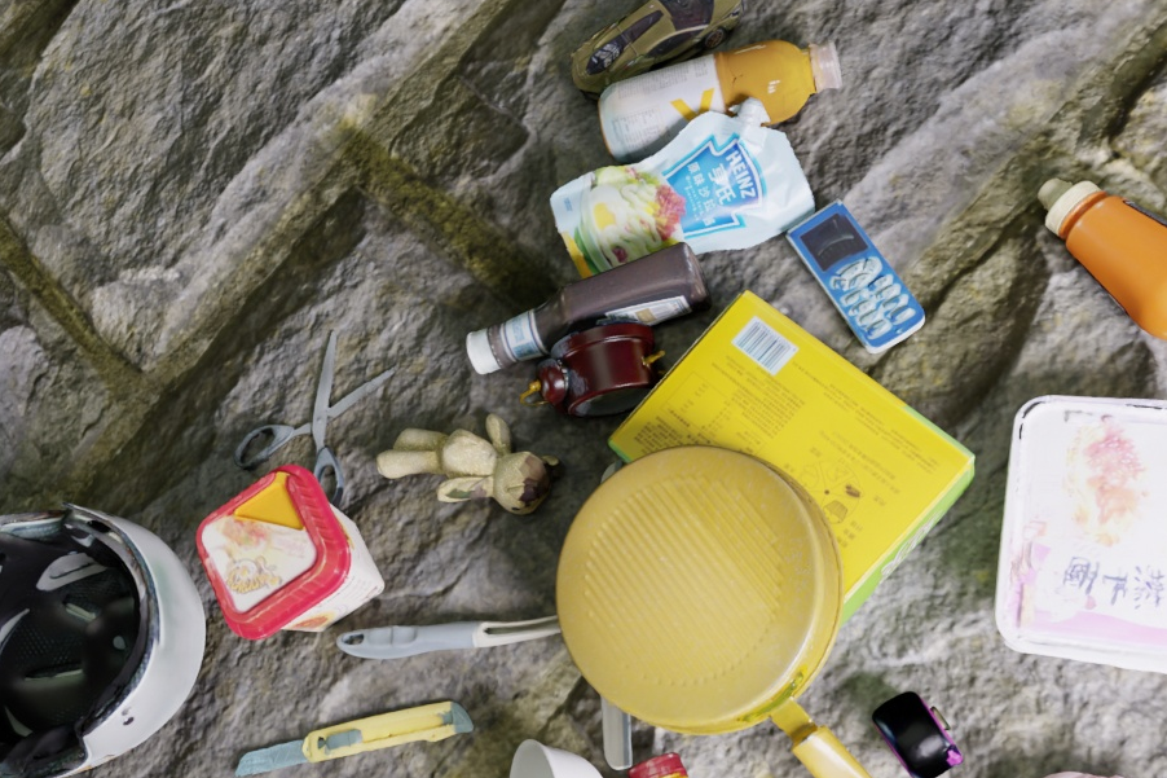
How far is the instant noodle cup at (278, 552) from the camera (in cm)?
96.4
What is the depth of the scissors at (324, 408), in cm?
106.2
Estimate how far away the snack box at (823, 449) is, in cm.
86.1
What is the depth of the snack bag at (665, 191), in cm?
95.0
